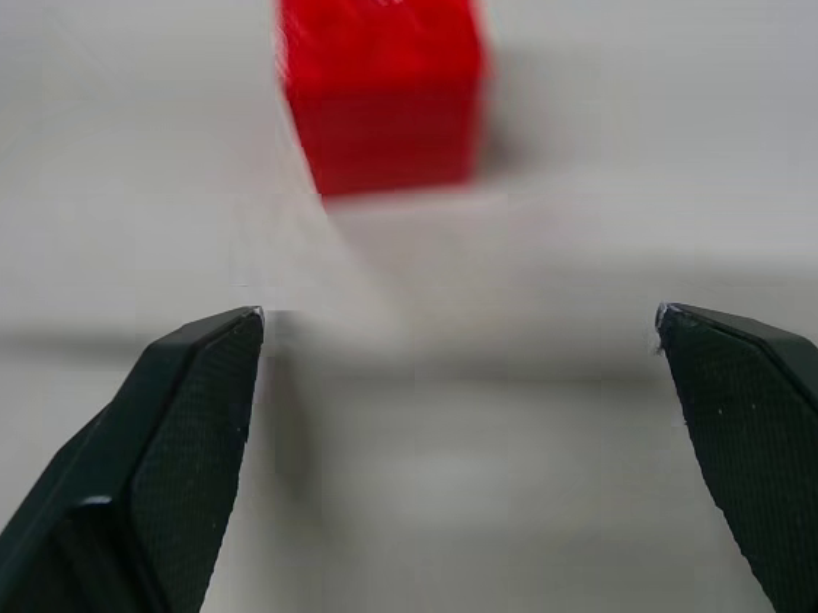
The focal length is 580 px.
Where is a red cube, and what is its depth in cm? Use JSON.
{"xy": [379, 48], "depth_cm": 8.5}
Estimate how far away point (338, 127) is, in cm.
9.3
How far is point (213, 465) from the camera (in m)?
0.075
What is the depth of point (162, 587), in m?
0.063
